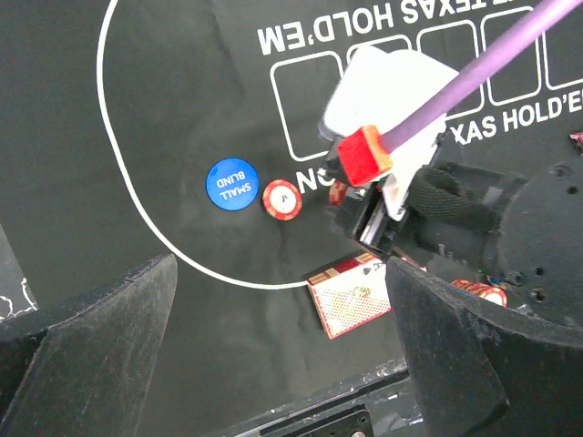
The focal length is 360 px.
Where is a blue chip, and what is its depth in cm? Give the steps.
Position in the image: (231, 179)
Endpoints: (213, 165), (251, 203)
Size in the image = √((251 − 213)² + (203 − 165)²) = 54 px
Real size ≈ 4.9 cm
Depth = focal length × real size ÷ size in the image = 360 × 4.9 ÷ 54 = 32.7 cm
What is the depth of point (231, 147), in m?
0.34
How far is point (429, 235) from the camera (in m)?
0.20
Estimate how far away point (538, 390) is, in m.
0.06
